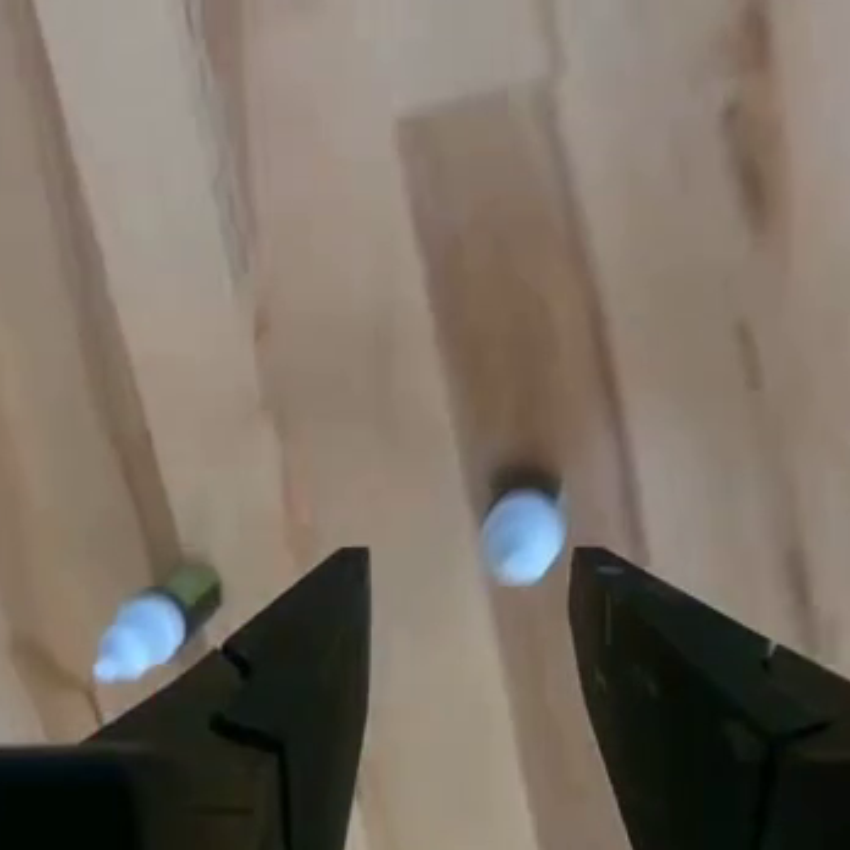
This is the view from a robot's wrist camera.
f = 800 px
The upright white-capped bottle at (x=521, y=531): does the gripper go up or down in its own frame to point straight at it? Down.
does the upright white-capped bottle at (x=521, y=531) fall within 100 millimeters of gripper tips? Yep.
